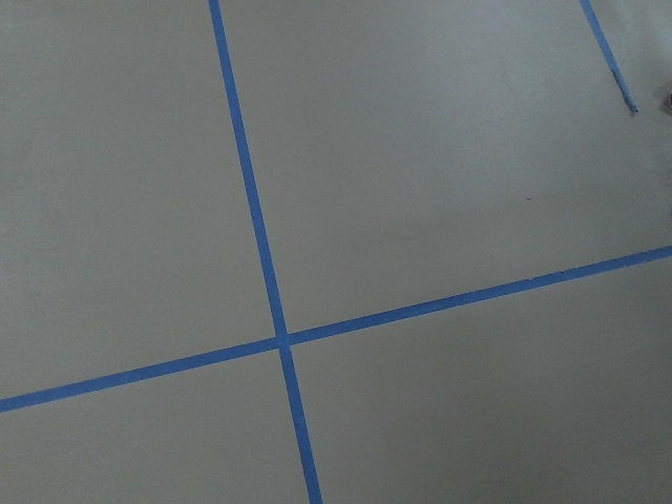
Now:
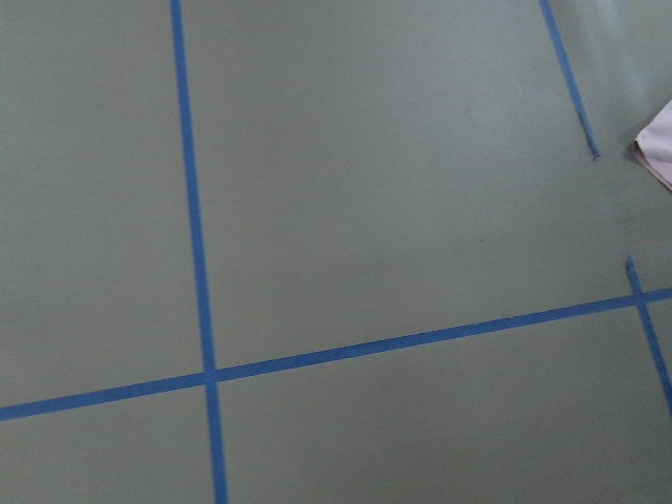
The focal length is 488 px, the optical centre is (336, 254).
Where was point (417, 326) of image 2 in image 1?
[475, 283]
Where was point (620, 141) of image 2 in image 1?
[655, 95]
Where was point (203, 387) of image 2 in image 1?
[277, 351]
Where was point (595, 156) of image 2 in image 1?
[633, 112]
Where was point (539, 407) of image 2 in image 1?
[599, 354]
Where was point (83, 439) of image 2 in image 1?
[169, 405]
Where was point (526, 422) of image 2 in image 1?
[588, 369]
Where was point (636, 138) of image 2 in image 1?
[671, 91]
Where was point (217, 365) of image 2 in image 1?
[288, 330]
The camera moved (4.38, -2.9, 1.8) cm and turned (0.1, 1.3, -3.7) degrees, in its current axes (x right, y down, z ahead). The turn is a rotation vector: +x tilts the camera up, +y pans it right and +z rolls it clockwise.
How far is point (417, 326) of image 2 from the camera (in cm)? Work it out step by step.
Same point in image 1: (475, 283)
Lens distortion: small
With the camera's turn undone = (475, 283) rotated by (-0.1, -1.3, 3.7) degrees = (461, 292)
Parallax in x = 461 - 417 = 44 px
Pixels from centre = 461 - 336 = 125 px
Depth = (focal length * move right - pixels from centre * move ahead) / parallax = (488 * 4.38 - 125 * 1.8) / 44 = (2137.44 - 225) / 44 = 1912.44 / 44 = 43.5 cm
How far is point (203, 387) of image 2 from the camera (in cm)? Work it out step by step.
Same point in image 1: (277, 351)
Lens distortion: small
With the camera's turn undone = (277, 351) rotated by (-0.1, -1.3, 3.7) degrees = (260, 348)
Parallax in x = 260 - 203 = 57 px
Pixels from centre = 260 - 336 = -76 px
Depth = (focal length * move right - pixels from centre * move ahead) / parallax = (488 * 4.38 - (-76) * 1.8) / 57 = (2137.44 - (-136.8)) / 57 = 2274.24 / 57 = 39.9 cm
